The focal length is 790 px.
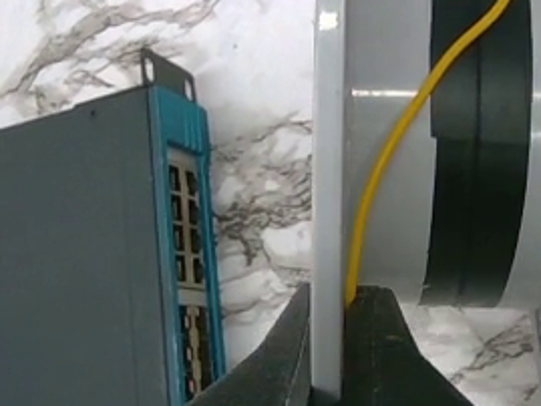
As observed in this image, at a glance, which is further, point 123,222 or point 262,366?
point 123,222

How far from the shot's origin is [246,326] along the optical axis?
37.6 centimetres

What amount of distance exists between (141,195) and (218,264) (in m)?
0.053

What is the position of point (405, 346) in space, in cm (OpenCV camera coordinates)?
(1.9, 2.0, 11.0)

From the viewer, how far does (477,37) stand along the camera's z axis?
0.144 m

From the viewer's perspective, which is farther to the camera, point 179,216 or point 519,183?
point 179,216

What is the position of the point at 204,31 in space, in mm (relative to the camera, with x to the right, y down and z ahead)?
(-33, -89, 416)

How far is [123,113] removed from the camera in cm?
37.4

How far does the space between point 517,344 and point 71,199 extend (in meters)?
0.212

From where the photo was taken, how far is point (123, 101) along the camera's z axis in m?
0.375

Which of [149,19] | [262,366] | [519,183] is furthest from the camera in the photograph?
[149,19]

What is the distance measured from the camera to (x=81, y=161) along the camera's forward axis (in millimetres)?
381

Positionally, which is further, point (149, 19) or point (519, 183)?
point (149, 19)

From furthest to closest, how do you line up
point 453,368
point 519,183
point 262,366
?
point 453,368
point 519,183
point 262,366

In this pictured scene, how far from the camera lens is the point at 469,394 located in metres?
0.321

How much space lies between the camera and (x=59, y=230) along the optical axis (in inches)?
14.98

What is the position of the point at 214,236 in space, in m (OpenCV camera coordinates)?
(-0.026, 0.016, 0.391)

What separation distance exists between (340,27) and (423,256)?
2.88 inches

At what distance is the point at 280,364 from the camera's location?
104 mm

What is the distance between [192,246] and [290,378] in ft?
0.918

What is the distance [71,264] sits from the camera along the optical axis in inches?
14.74

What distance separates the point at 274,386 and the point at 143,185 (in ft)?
0.900

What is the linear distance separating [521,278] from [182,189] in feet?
0.796
